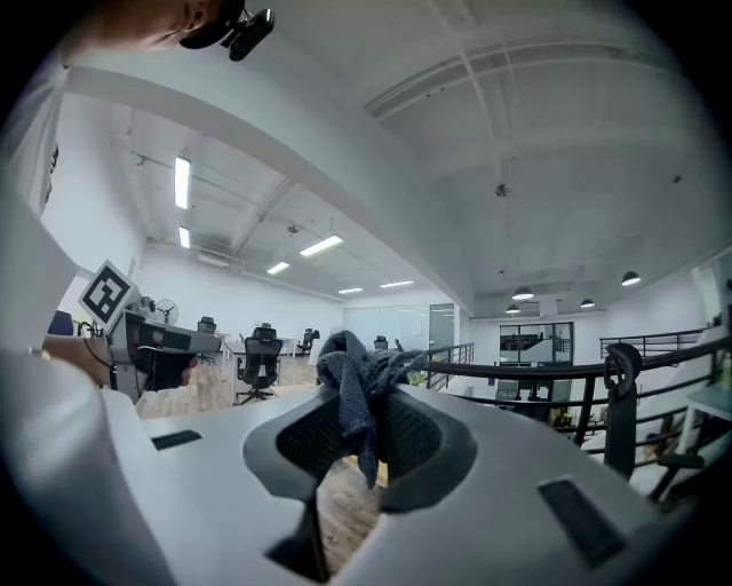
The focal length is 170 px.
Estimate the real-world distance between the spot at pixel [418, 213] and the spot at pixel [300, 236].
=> About 3065mm.
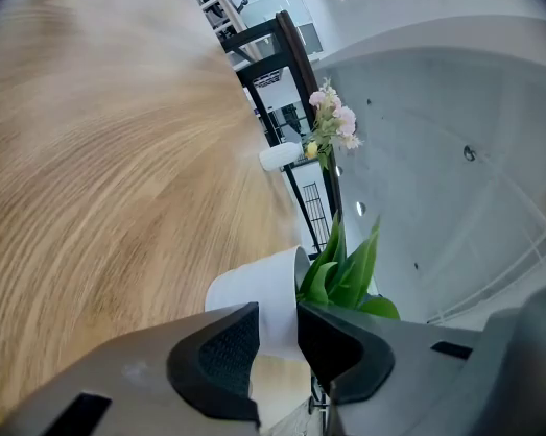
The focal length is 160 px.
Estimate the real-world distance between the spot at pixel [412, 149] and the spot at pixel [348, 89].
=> About 2679mm.
